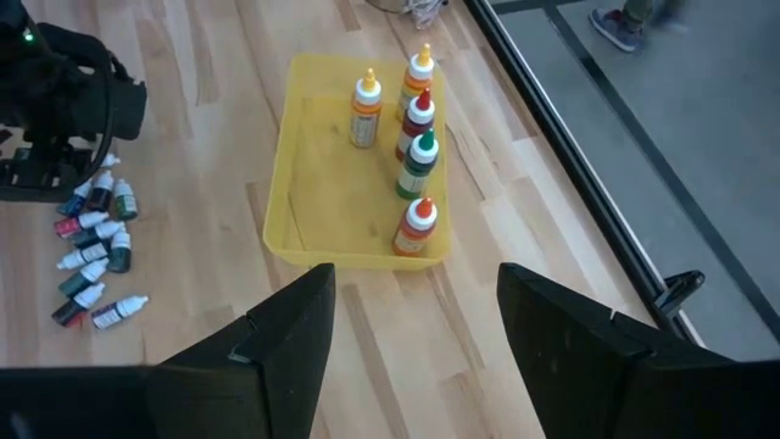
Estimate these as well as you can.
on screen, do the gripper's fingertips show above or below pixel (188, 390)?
above
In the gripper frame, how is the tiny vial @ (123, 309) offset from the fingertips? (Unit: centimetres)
left 27.1 centimetres / down 16.6 centimetres / forward 23.3 centimetres
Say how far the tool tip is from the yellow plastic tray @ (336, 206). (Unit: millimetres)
372 millimetres
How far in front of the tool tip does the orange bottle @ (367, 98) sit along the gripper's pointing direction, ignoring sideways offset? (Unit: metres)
0.348 metres
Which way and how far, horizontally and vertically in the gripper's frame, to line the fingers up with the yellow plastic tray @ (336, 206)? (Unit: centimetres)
left 7.1 centimetres / down 10.0 centimetres
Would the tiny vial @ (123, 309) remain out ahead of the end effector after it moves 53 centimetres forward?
no
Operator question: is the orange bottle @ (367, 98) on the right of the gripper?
no
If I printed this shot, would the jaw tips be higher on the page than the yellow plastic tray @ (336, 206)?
no
